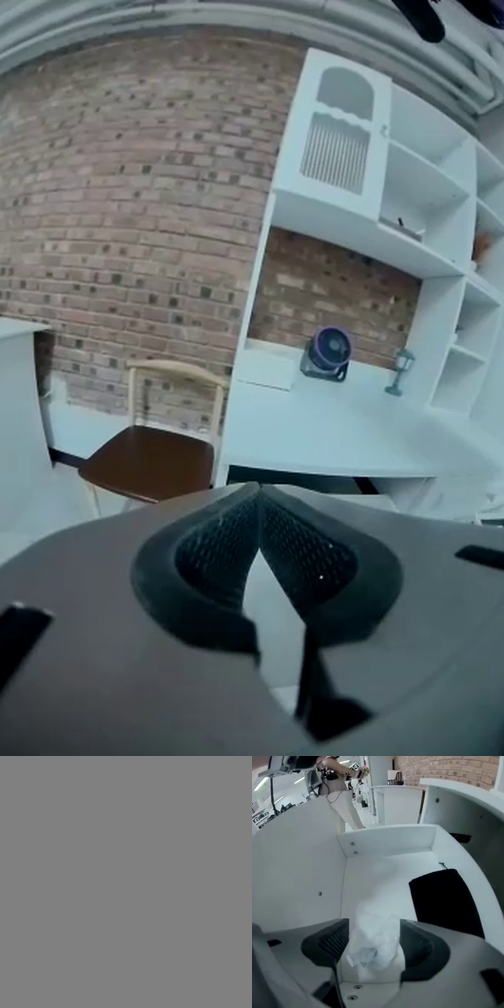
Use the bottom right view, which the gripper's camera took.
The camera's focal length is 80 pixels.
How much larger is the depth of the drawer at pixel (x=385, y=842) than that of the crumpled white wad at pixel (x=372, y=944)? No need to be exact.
About 0.08m.
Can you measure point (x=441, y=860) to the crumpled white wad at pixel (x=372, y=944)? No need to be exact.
About 0.28m.
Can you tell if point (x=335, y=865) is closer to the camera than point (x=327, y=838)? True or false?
False.
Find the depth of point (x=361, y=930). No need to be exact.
About 0.16m.
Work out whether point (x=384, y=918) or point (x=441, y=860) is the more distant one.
Point (x=441, y=860).
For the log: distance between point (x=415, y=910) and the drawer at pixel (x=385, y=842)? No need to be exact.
About 0.20m.
